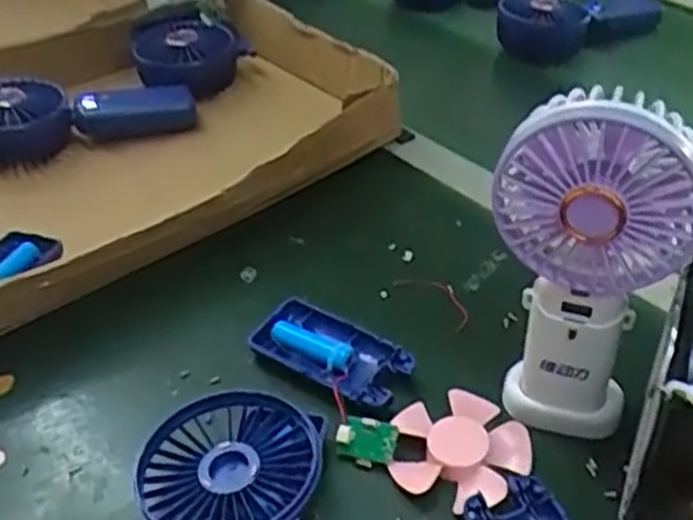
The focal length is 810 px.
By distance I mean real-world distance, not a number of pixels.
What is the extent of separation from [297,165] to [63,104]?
0.186 metres

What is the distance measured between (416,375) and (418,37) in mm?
601

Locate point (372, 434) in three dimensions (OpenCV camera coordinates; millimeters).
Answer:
(14, 90, 414)

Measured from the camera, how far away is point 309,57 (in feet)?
2.236

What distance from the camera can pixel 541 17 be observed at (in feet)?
2.577

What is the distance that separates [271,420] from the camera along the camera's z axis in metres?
0.417

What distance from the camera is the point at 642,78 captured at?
850 millimetres

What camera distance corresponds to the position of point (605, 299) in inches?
14.66

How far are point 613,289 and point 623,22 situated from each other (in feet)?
1.725

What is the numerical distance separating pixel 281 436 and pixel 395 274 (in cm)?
15.8

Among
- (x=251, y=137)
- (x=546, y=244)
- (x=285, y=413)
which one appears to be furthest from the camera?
(x=251, y=137)

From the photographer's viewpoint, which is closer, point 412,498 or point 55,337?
point 412,498

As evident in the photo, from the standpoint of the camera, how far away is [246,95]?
715 mm

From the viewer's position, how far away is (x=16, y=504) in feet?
1.328

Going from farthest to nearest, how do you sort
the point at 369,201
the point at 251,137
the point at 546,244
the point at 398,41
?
the point at 398,41 > the point at 251,137 > the point at 369,201 > the point at 546,244

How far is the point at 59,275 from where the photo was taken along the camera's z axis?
1.563 ft

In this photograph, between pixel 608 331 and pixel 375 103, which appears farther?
pixel 375 103

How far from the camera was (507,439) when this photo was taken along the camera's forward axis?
1.322ft

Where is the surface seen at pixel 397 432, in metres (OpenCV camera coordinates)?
(0.026, 0.089, 0.414)

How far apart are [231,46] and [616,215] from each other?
0.496 metres

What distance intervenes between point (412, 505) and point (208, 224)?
9.55 inches

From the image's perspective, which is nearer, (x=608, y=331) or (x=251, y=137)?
(x=608, y=331)

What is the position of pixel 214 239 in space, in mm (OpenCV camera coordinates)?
(-90, -14, 559)
